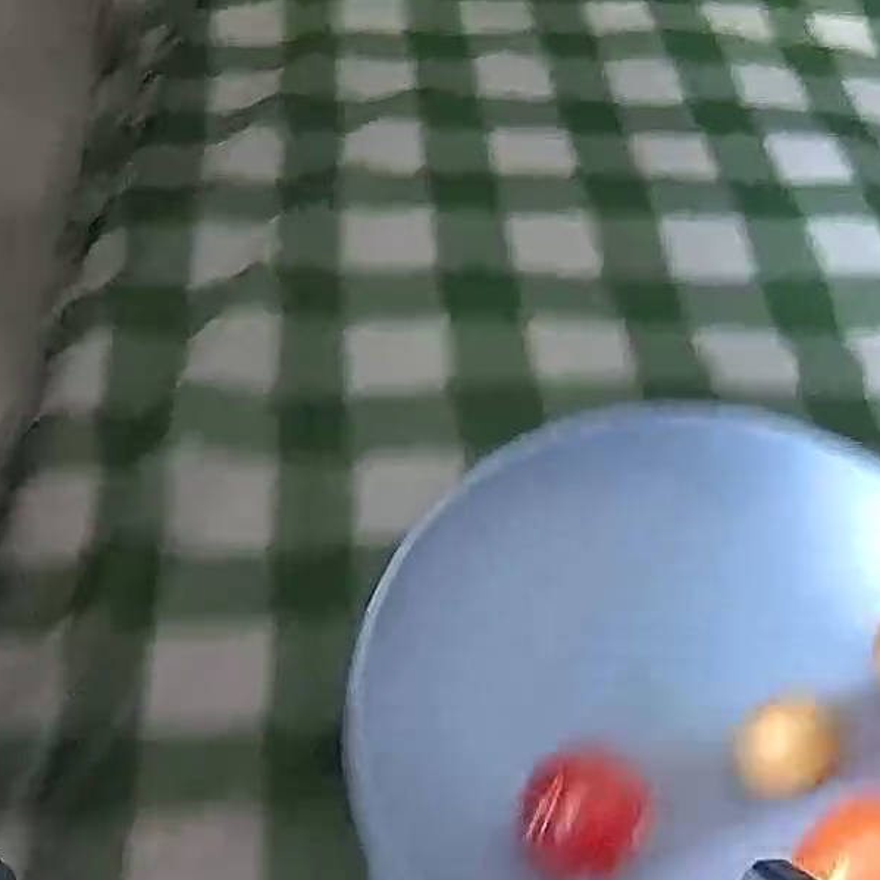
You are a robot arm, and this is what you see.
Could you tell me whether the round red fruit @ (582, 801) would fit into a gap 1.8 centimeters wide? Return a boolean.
false

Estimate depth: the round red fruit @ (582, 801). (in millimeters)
238 millimeters

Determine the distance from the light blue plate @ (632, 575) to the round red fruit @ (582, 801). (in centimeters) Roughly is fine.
8 centimeters

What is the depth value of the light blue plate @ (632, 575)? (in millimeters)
294 millimeters

